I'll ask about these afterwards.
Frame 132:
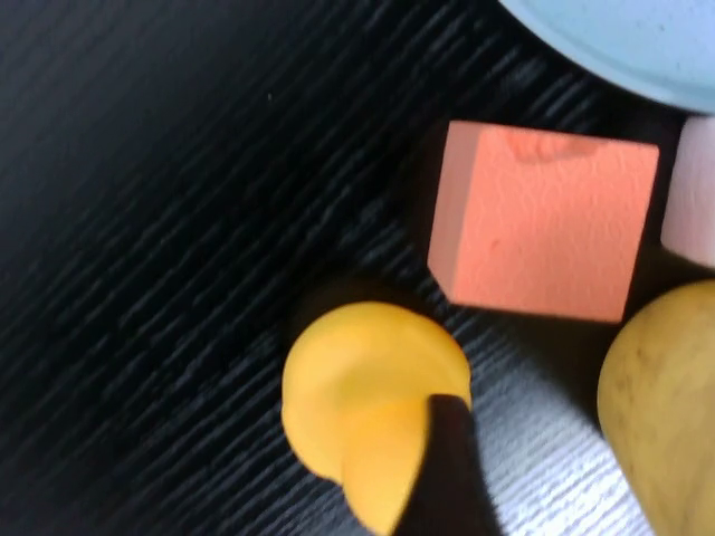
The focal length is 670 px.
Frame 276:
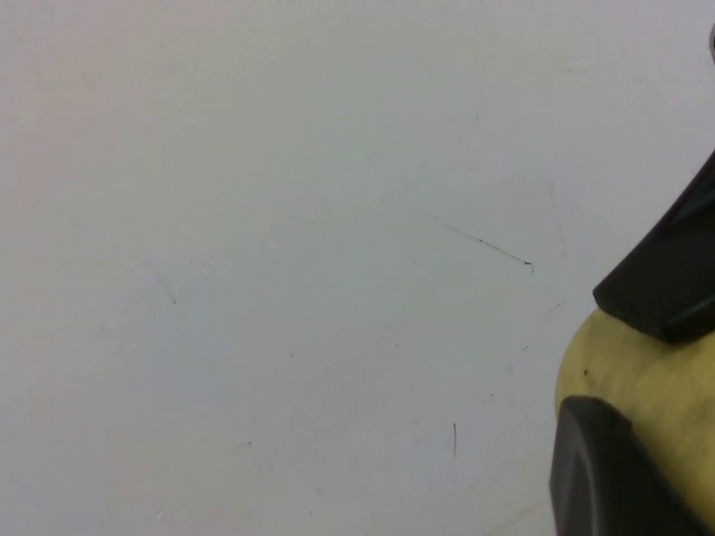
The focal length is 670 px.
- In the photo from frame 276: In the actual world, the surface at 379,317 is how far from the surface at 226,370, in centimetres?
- Roughly 11.9 cm in a straight line.
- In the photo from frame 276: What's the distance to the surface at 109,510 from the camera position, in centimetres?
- 48.8 cm or so.
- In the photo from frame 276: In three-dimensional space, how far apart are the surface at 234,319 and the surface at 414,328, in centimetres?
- roughly 13.9 cm
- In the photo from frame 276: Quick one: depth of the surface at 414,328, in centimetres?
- About 51.8 cm.
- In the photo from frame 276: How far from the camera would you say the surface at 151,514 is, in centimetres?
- It's roughly 48.2 cm from the lens.
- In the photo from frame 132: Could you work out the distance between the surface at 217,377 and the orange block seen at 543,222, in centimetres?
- It comes to 9.1 cm.
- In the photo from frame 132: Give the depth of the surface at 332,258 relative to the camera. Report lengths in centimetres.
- That's 16.8 cm.
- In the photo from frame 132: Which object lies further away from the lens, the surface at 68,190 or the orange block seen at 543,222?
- The more distant is the surface at 68,190.
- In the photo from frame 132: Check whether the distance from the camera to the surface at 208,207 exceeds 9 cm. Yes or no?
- Yes.
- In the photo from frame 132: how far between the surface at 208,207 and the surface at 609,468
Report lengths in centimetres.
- Around 12.3 cm, point to point.
